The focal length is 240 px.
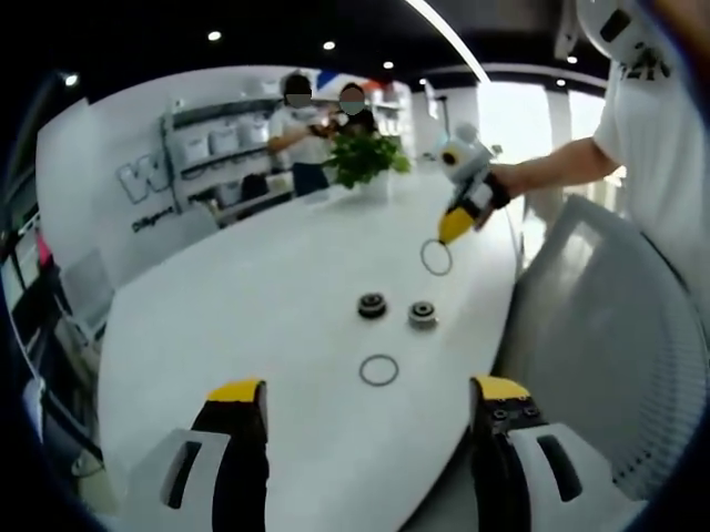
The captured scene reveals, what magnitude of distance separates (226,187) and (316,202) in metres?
1.485

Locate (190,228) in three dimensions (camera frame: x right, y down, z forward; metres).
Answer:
(-0.926, -0.233, 1.010)

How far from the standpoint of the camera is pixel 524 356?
22.8 centimetres

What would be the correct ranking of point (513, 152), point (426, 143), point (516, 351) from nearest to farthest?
point (516, 351), point (513, 152), point (426, 143)

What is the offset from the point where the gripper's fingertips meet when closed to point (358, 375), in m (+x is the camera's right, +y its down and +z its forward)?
(-0.008, 0.059, 0.136)

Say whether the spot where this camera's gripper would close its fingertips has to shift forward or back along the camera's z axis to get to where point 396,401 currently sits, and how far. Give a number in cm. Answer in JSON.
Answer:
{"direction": "forward", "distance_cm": 9.9}

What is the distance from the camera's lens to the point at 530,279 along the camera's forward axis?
1.072 ft

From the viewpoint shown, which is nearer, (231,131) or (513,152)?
(231,131)

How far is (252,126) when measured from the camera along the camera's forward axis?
1.751 m

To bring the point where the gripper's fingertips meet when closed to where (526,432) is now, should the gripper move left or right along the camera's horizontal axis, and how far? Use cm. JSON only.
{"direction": "right", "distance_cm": 5.2}

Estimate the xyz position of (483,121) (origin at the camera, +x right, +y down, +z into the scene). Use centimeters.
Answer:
(268.6, -335.8, 396.1)

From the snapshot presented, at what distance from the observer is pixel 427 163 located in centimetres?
198.5

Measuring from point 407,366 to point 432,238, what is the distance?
377 millimetres

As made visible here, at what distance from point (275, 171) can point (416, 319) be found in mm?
3013

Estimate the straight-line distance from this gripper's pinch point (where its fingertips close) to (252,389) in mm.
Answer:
60

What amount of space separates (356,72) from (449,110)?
2515mm

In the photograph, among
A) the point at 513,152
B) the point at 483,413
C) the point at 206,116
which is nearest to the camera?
the point at 483,413

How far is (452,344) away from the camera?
0.885 ft

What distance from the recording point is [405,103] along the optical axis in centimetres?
396.9

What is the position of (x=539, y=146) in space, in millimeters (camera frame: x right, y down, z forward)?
(3763, -2661, 3418)

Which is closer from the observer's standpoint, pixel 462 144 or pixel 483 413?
pixel 483 413

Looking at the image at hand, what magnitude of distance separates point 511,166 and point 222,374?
526 mm

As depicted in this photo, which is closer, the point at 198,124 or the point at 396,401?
the point at 396,401

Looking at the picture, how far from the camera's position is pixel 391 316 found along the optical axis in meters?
0.335

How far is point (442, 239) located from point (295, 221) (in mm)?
718

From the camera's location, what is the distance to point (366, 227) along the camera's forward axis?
0.682 meters

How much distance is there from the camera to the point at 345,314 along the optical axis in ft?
1.153
